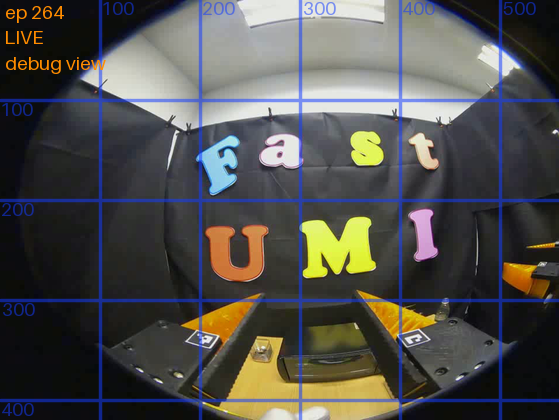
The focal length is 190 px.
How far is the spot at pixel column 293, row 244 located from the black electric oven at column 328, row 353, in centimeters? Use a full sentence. The vector from the spot at pixel column 293, row 244 to the black electric oven at column 328, row 353 has a length of 52.8 cm.
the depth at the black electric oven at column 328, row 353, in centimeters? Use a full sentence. The black electric oven at column 328, row 353 is at a depth of 43.3 cm.
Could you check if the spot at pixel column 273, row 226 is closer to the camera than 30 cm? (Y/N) N
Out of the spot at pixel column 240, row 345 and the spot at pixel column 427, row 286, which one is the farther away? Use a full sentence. From the camera's viewpoint, the farther of the spot at pixel column 240, row 345 and the spot at pixel column 427, row 286 is the spot at pixel column 427, row 286.
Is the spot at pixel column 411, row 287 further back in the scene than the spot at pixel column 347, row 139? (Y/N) N
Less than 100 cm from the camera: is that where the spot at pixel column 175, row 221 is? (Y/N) Y
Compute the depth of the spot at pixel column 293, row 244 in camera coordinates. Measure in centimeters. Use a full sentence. In camera coordinates, the spot at pixel column 293, row 244 has a depth of 79.2 cm.
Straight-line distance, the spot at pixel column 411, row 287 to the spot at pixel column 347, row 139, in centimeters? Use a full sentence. The segment joining the spot at pixel column 411, row 287 and the spot at pixel column 347, row 139 has a length of 93.7 cm.
